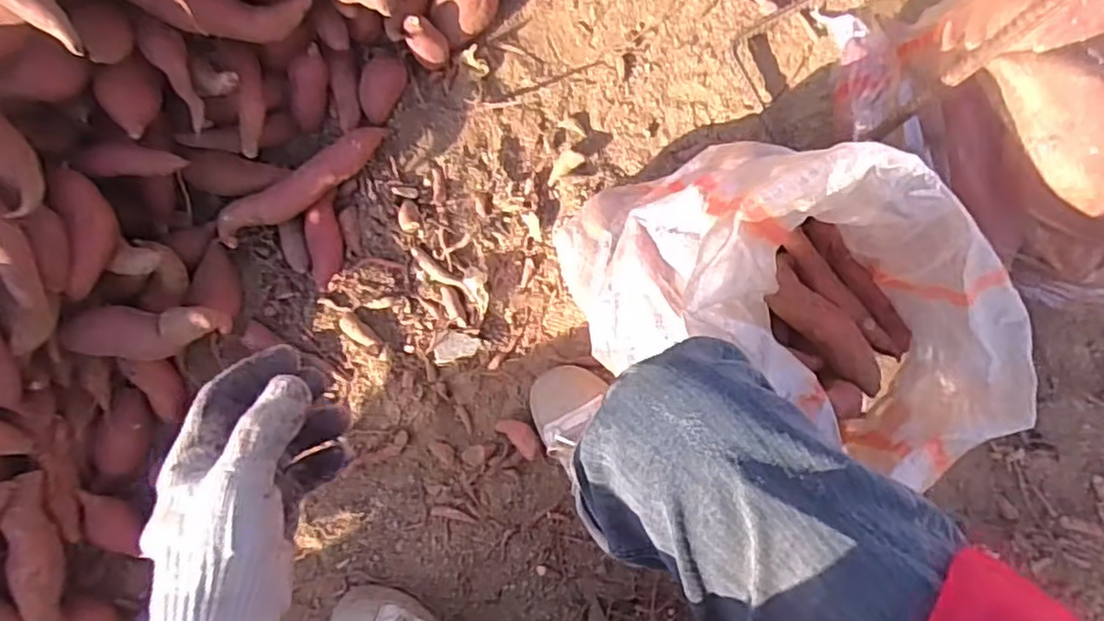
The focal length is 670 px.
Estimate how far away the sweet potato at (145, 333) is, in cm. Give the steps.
Edges: (60, 331), (228, 331)
True span ≈ 18.0 cm
Span in pixels = 228 − 60 = 168 px
Distance from the camera = focal length × true span / span in pixels = 670 × 18.0 / 168 = 71.8 cm
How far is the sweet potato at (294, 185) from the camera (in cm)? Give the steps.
Edges: (218, 235), (388, 131)
True span ≈ 23.2 cm
Span in pixels = √((388 − 218)² + (235 − 131)²) = 199 px
Distance from the camera = focal length × true span / span in pixels = 670 × 23.2 / 199 = 78.1 cm
